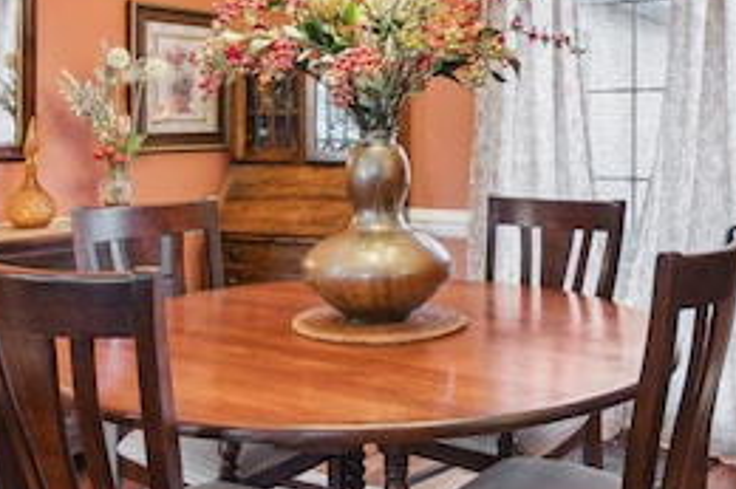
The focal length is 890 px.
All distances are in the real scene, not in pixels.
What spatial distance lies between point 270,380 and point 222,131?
2.92 m

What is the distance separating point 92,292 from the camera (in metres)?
1.30

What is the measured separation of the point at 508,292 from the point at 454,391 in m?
0.94

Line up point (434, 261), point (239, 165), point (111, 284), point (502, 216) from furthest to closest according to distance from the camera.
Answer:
point (239, 165) → point (502, 216) → point (434, 261) → point (111, 284)

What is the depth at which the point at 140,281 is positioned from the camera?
1272 mm

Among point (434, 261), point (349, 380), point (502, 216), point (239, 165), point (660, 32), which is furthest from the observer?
point (239, 165)

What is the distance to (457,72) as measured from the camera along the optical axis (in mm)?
2005

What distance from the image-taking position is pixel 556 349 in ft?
6.04

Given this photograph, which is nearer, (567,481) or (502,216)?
(567,481)

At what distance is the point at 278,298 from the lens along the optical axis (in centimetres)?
250

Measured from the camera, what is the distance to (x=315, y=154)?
4316 mm

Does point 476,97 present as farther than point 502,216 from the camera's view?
Yes

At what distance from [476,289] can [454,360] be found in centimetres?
79

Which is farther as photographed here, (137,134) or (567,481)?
(137,134)

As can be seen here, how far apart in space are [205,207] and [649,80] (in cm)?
188

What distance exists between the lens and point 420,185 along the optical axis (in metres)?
4.19

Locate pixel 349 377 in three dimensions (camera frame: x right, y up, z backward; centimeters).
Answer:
(-2, -24, -169)

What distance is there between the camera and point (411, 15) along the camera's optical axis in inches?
73.1

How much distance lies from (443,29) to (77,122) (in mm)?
2368

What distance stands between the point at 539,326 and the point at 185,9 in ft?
9.05

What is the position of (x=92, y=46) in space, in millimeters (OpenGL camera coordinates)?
(-1120, 832, -3849)

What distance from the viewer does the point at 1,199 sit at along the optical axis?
141 inches

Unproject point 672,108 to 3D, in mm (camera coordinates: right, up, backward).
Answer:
(1151, 511, -3223)
